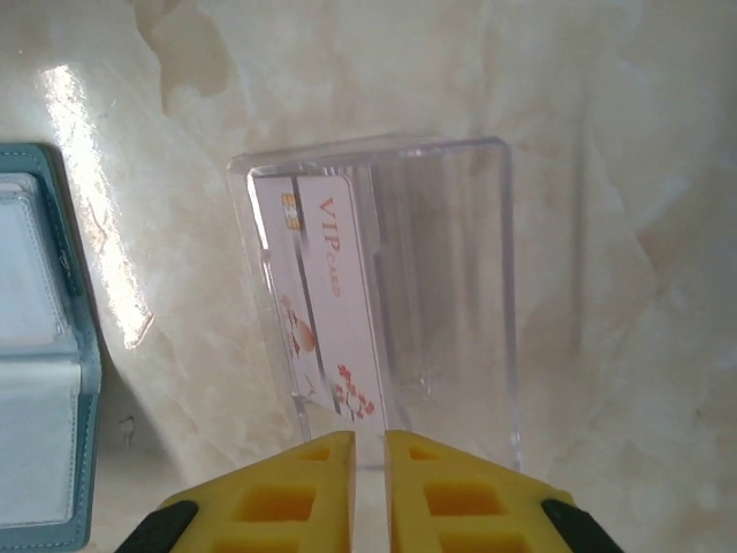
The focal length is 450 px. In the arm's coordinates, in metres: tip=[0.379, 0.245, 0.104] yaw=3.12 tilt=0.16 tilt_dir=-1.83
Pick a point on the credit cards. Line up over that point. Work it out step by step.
Credit cards: at (323, 312)
Spot straight below the gripper: (364, 350)
Offset right in the image ≈ -0.013 m
Offset up in the image ≈ 0.007 m
Image right, in the arm's axes = (cos(yaw), sin(yaw)) = (cos(3.12), sin(3.12)) = (-1.000, 0.022)
Image up, in the arm's axes = (-sin(yaw), cos(yaw)) = (-0.022, -1.000)
Move = offset right × image right + offset up × image up = -0.013 × (-1.000, 0.022) + 0.007 × (-0.022, -1.000) = (0.013, -0.007) m
New position = tip + move = (0.379, 0.245) + (0.013, -0.007) = (0.392, 0.238) m
Length of the move = √(0.013² + (-0.007)²) = 0.015 m
Lined up to begin with (within 0.02 m)? 0.015 < 0.02, so yes
